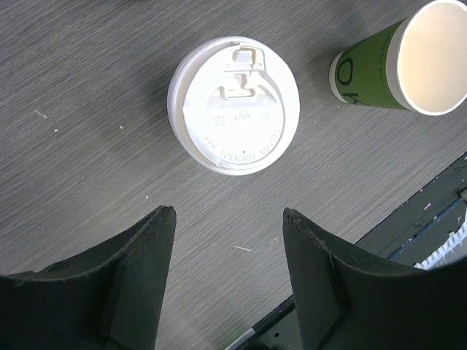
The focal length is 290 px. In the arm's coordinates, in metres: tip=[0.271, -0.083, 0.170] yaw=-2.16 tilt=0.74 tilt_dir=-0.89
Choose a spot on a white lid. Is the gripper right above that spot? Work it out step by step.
White lid: at (233, 104)
Spot straight below the gripper: (188, 168)
Error right in the image ≈ 0.015 m
Error up in the image ≈ 0.057 m
Image right, in the arm's axes = (cos(yaw), sin(yaw)) = (cos(-2.16), sin(-2.16)) = (-0.556, -0.831)
Image up, in the arm's axes = (-sin(yaw), cos(yaw)) = (0.831, -0.556)
Move = error right × image right + error up × image up = 0.015 × (-0.556, -0.831) + 0.057 × (0.831, -0.556) = (0.039, -0.044) m
Target = tip + move = (0.271, -0.083) + (0.039, -0.044) = (0.310, -0.127) m
Distance to move = √(0.039² + (-0.044)²) = 0.059 m
Lined up (within 0.02 m)? 0.059 ≥ 0.02, so no
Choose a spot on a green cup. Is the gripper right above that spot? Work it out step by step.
Green cup: at (379, 69)
Spot straight below the gripper: (188, 168)
Error right in the image ≈ 0.150 m
Error up in the image ≈ 0.091 m
Image right, in the arm's axes = (cos(yaw), sin(yaw)) = (cos(-2.16), sin(-2.16)) = (-0.556, -0.831)
Image up, in the arm's axes = (-sin(yaw), cos(yaw)) = (0.831, -0.556)
Move = error right × image right + error up × image up = 0.150 × (-0.556, -0.831) + 0.091 × (0.831, -0.556) = (-0.008, -0.175) m
Target = tip + move = (0.271, -0.083) + (-0.008, -0.175) = (0.263, -0.258) m
Distance to move = √((-0.008)² + (-0.175)²) = 0.175 m
Lined up (within 0.02 m)? 0.175 ≥ 0.02, so no
